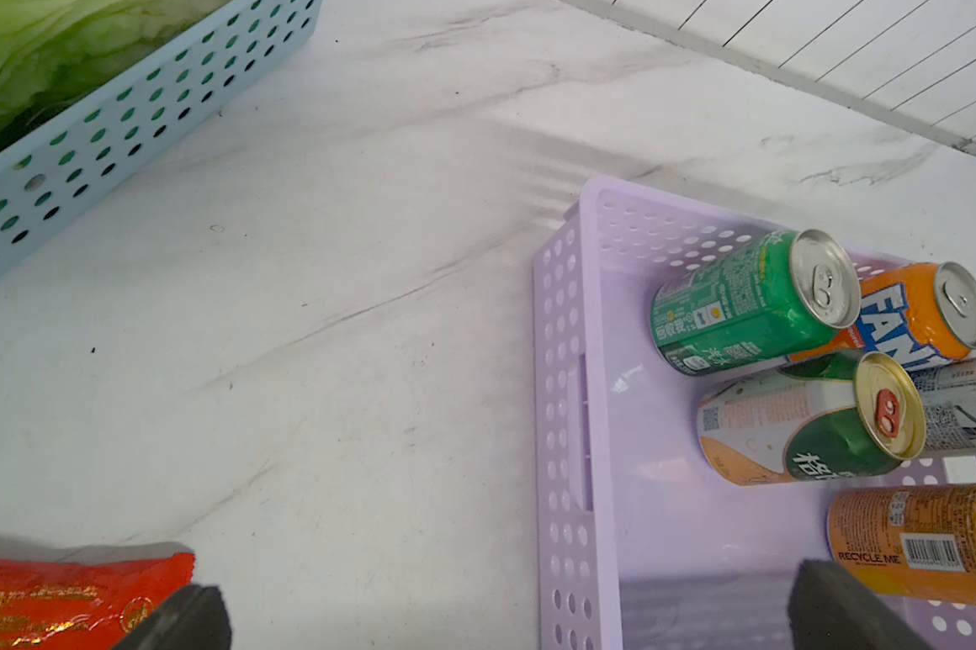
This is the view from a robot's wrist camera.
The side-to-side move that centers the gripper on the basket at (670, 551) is 12.0 cm right.
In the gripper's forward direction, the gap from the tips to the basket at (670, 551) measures 18.1 cm.
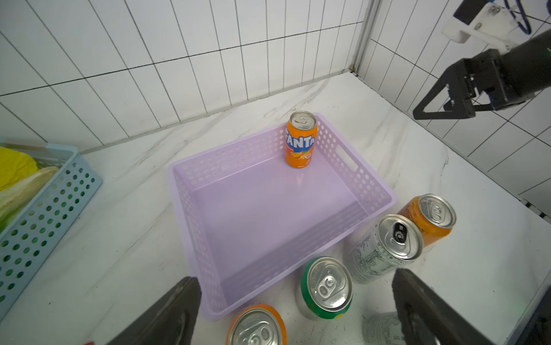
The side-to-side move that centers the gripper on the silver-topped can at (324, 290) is 4.5 cm right.
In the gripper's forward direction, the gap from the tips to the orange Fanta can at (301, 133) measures 30.1 cm.
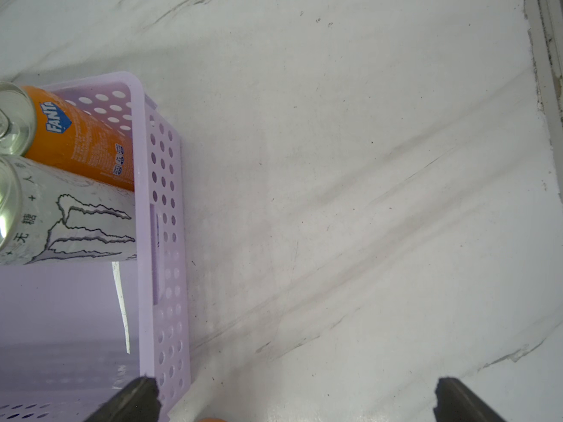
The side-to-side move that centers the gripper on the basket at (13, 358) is 29.2 cm left.
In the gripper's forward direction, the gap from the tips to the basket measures 14.4 cm.
